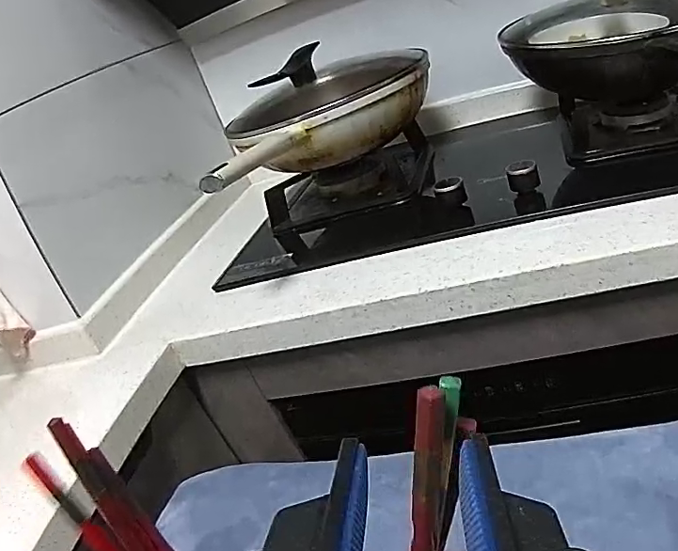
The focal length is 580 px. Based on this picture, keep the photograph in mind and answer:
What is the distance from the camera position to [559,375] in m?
0.609

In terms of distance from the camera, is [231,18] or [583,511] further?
[231,18]

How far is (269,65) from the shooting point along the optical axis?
43.41 inches

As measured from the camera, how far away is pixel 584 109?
2.493 ft

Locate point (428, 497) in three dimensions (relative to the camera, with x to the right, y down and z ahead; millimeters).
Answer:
(28, 73, 180)

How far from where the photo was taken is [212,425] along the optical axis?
0.766 meters

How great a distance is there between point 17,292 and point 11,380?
0.169 m

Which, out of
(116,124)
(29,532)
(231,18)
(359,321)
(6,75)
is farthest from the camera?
(231,18)

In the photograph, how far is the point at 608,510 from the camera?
33.8 cm

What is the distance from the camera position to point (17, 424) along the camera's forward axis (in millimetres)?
679

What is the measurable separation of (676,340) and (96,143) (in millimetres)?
838

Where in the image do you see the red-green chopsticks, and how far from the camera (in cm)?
(429, 511), 18.1 cm

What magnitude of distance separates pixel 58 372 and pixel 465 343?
22.39 inches

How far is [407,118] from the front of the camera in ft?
2.592

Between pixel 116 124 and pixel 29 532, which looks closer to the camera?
pixel 29 532

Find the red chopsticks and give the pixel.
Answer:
[98, 520]

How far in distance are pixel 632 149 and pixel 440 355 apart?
36.3 cm

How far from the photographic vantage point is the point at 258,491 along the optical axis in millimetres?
494

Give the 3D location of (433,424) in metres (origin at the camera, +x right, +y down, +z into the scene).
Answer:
(0.028, 0.045, 0.171)
